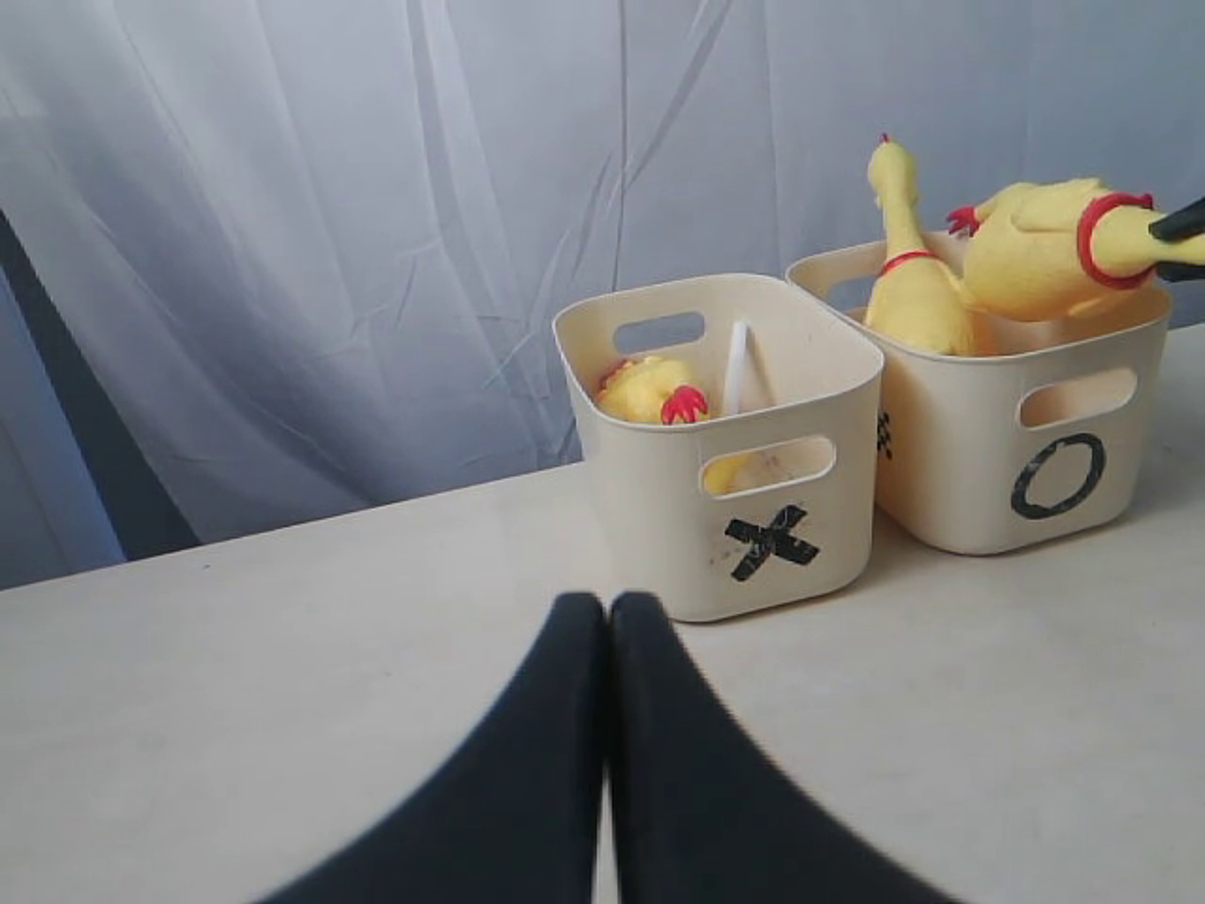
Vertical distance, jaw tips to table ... 28.7cm.
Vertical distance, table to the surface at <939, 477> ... 6.3cm.
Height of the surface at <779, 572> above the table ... 3.3cm.
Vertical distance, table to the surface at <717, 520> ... 8.0cm.
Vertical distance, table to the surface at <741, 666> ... 0.0cm.
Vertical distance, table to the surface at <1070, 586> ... 0.0cm.
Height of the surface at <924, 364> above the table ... 13.9cm.
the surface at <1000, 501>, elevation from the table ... 5.1cm.
